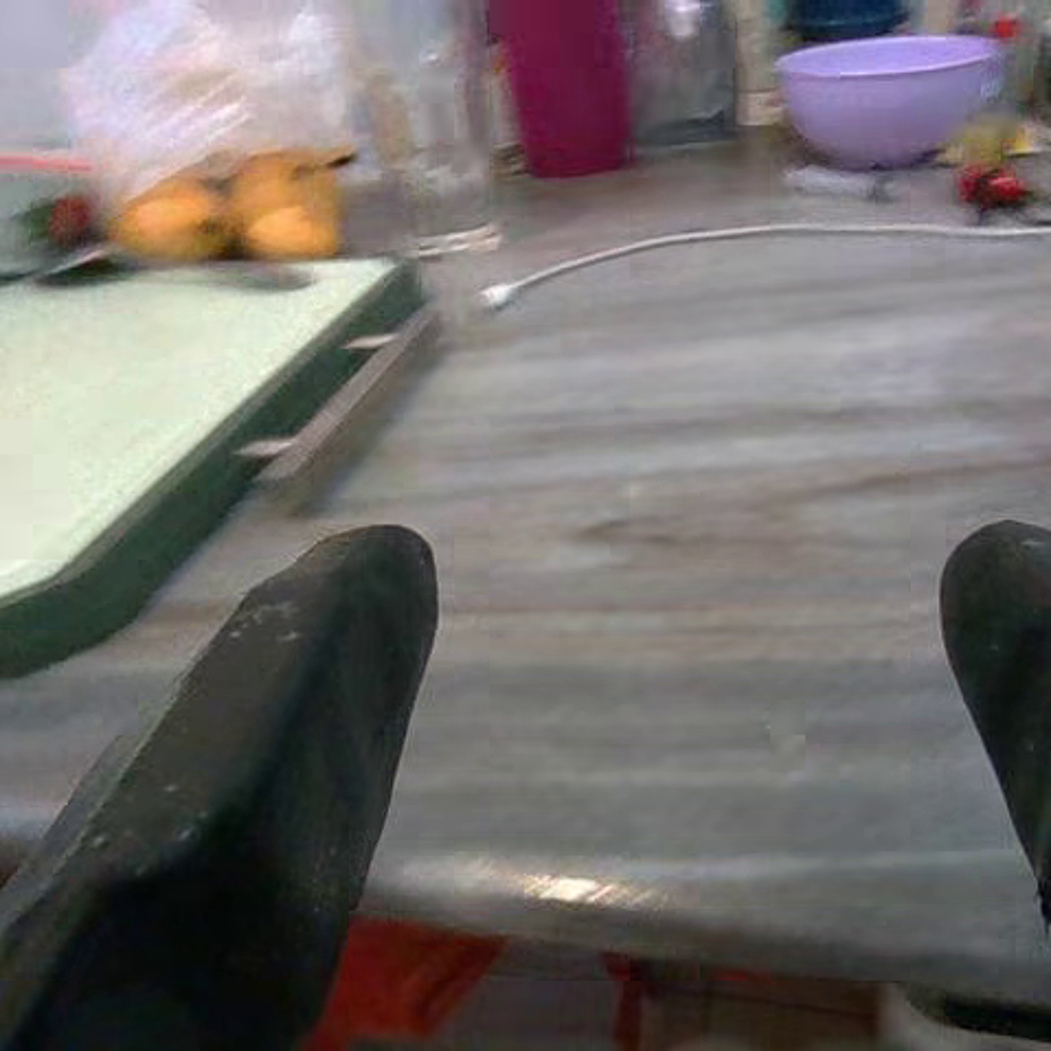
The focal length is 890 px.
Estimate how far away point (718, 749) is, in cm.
18.5
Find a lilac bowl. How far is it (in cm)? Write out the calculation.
Position in the image: (876, 102)
Edges: (788, 111), (993, 92)
Size in pixels = sqrt((993 - 788)^2 + (111 - 92)^2) = 206 px
True size ≈ 12.0 cm
Distance from the camera = focal length * true size / size in pixels = 890 * 12.0 / 206 = 51.8 cm
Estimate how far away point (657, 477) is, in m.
0.278
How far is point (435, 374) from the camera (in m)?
0.364
